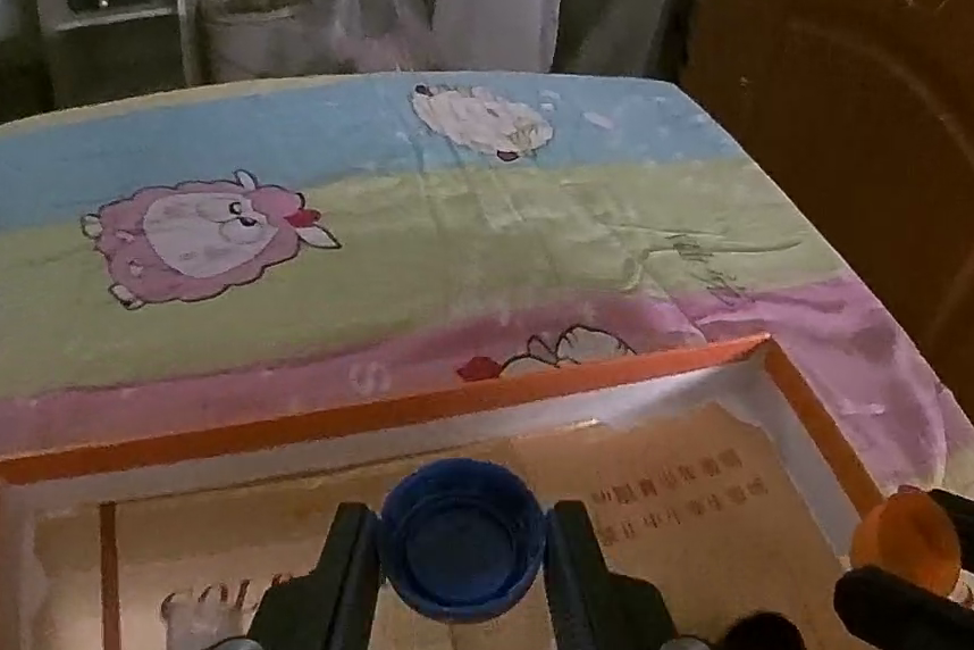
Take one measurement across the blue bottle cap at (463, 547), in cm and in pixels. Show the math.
Physical size: about 3.0 cm
Endpoints: (463, 458), (463, 623)
Size in pixels = 623 - 458 = 165 px
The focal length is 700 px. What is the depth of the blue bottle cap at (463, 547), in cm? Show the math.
Distance from the camera = focal length * physical size / size in pixels = 700 * 3.0 / 165 = 12.7 cm
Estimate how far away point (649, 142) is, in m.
0.450
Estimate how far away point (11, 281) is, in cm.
29.5
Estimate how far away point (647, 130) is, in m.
0.465
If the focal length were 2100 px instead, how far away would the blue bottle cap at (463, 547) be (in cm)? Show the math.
Distance from the camera = focal length * physical size / size in pixels = 2100 * 3.0 / 165 = 38.2 cm
